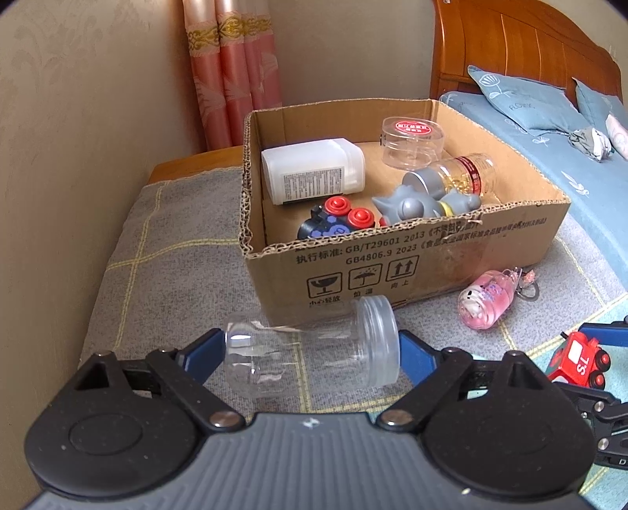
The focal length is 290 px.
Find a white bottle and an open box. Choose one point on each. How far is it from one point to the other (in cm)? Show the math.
White bottle: at (314, 171), depth: about 23.4 cm
Open box: at (393, 235), depth: about 14.9 cm
Offset in the image plane: about 7.3 cm
Depth offset = 23.4 - 14.9 = 8.5 cm
Total distance = sqrt(offset in the image plane^2 + depth offset^2) = sqrt(7.3^2 + 8.5^2) = 11.2 cm
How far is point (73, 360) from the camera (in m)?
0.182
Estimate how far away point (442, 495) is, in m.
0.036
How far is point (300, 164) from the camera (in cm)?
23.3
